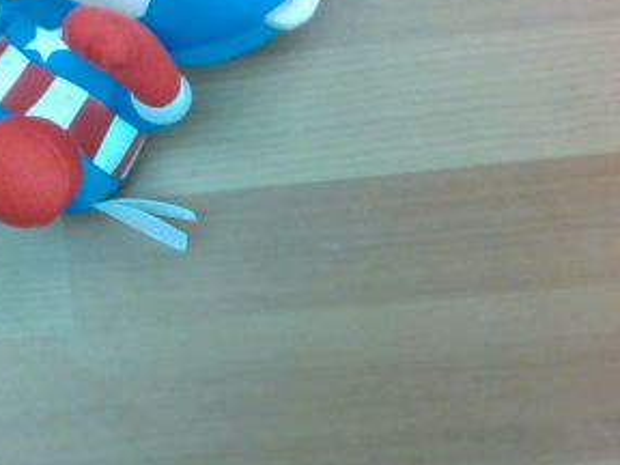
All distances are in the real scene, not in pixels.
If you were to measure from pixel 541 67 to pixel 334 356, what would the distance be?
0.10m

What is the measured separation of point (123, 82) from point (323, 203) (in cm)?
7.3

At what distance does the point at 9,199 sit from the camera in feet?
1.08

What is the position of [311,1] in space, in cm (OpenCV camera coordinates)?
(0.0, -6.4, 36.3)

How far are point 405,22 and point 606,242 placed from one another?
0.283ft

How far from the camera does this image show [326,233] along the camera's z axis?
0.38 metres

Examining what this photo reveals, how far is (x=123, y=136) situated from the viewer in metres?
0.36

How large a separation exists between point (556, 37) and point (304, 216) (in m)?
0.09

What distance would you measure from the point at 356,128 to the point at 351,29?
2.9cm

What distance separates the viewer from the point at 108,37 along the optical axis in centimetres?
33.6

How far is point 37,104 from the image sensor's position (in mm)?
343

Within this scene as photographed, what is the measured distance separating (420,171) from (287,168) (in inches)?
1.53

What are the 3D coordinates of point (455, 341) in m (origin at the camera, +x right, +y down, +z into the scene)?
(0.042, 0.032, 0.384)

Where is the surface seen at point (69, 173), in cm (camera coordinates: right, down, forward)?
(-6.2, -1.6, 33.6)

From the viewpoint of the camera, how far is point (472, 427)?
383mm

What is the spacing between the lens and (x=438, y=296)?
1.262 feet

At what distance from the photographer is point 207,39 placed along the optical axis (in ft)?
1.19

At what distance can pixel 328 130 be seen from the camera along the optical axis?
0.39m
